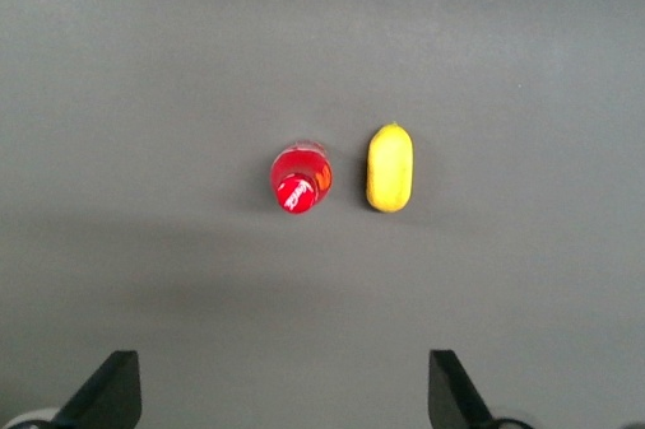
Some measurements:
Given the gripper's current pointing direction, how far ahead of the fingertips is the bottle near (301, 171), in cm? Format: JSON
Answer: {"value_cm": 21.2}
